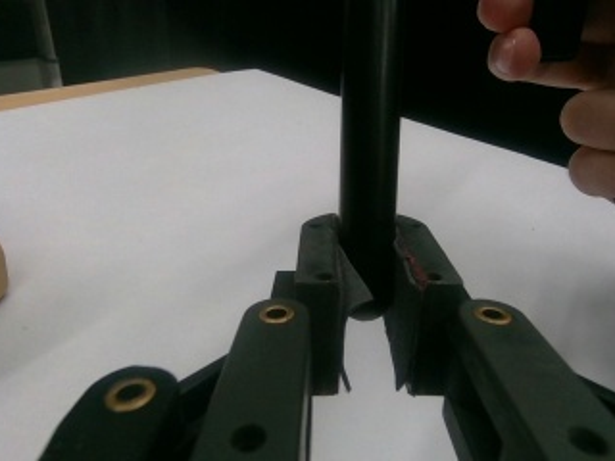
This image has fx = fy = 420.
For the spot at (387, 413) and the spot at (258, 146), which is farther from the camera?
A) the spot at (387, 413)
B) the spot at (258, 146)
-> B
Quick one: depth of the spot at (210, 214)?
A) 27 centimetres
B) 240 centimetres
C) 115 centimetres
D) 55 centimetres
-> A
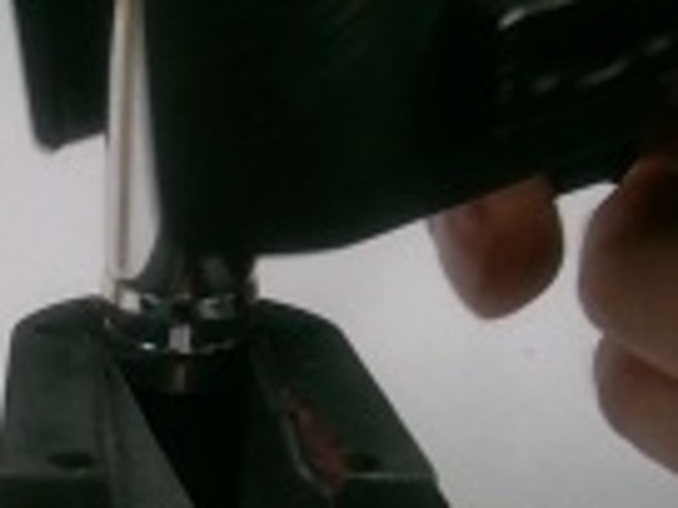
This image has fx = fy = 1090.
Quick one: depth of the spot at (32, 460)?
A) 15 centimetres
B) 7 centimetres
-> B
